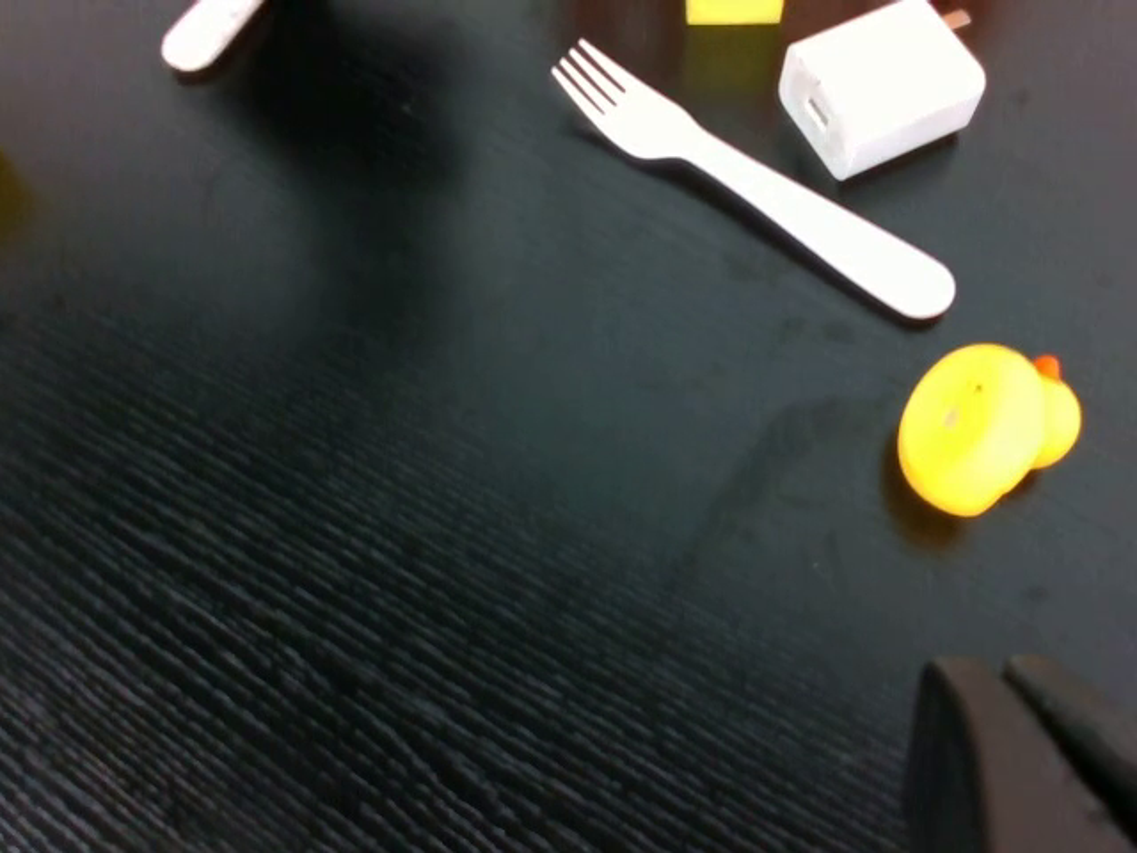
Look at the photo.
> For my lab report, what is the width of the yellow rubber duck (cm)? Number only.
4.0
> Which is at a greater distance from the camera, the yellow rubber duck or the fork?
fork
